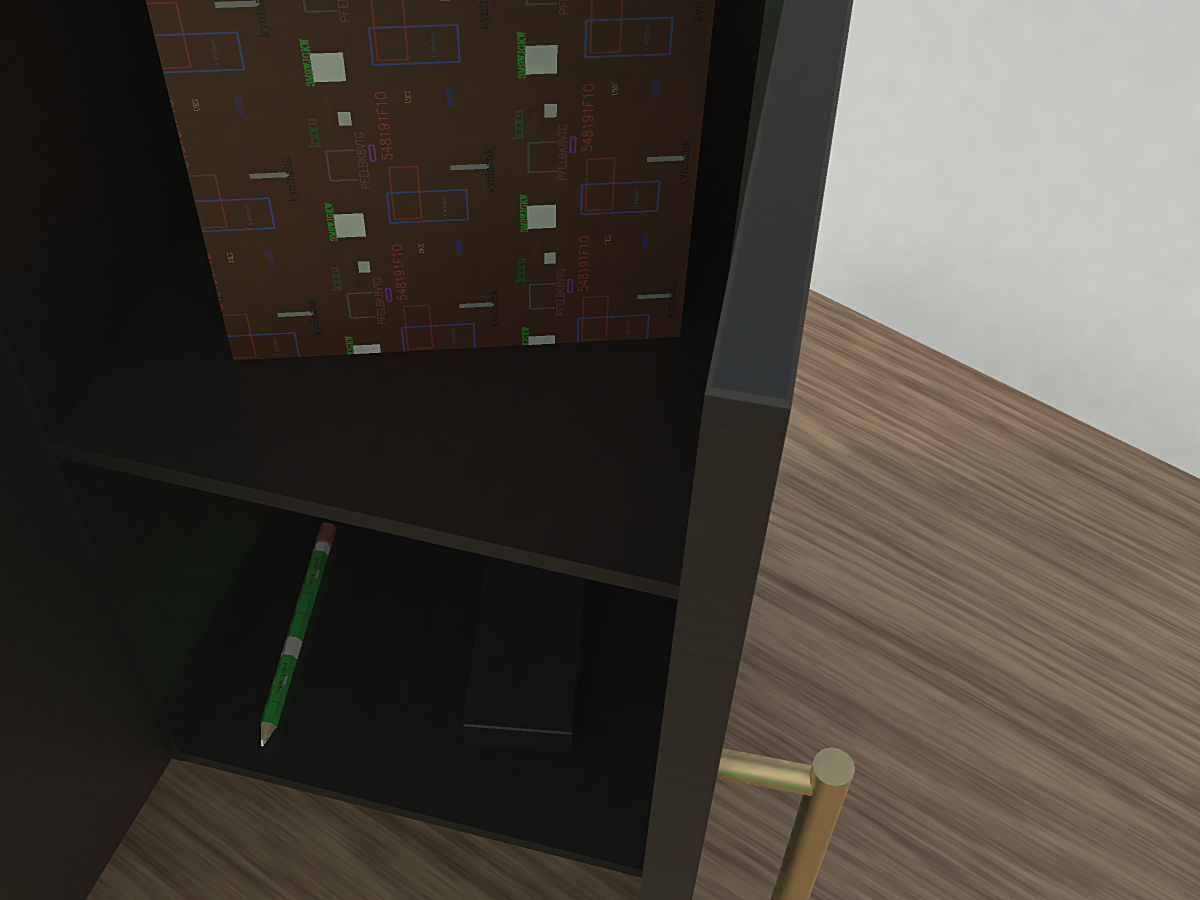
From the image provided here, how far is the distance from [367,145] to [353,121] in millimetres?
11

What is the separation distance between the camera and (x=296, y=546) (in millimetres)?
791

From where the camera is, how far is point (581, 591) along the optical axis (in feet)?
2.475

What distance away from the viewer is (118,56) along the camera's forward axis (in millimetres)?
517

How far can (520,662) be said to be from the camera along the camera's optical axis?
72.8cm

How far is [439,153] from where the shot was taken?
1.599ft

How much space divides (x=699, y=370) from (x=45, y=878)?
1.156 feet

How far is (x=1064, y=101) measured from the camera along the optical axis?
215.9 cm

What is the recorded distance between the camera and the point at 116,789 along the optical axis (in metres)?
0.671

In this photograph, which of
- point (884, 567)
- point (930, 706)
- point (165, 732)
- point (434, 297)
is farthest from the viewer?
point (884, 567)

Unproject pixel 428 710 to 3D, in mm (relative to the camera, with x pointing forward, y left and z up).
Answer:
(733, 84, -128)

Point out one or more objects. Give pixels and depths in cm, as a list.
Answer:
- pencil (296, 631): 75.0 cm

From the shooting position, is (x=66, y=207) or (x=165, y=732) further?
(x=165, y=732)

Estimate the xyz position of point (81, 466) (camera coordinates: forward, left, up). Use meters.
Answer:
(0.555, 0.193, -0.006)

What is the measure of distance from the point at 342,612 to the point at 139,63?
12.75 inches

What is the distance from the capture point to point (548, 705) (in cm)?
71.4

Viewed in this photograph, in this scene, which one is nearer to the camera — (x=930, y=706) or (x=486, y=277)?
(x=486, y=277)

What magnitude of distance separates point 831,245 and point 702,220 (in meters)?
1.384
